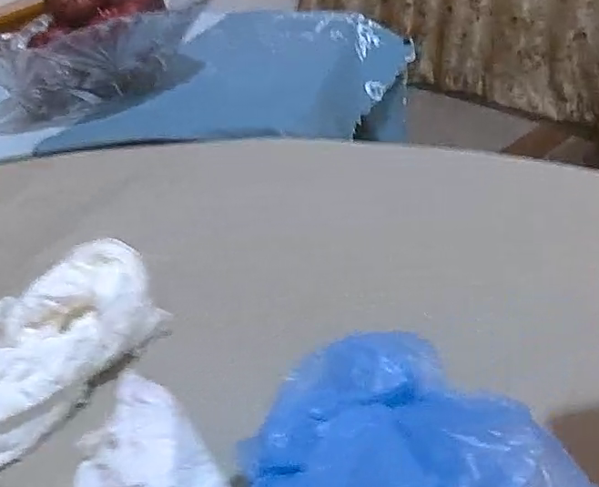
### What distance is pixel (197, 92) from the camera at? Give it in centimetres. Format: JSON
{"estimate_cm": 50.4}

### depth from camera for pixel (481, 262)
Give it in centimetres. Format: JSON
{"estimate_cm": 25.4}

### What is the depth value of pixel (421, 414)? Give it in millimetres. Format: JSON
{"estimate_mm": 117}

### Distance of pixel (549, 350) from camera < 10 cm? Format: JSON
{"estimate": false}

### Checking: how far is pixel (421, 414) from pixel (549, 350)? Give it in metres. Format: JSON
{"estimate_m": 0.111}

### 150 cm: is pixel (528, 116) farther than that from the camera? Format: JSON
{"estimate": true}

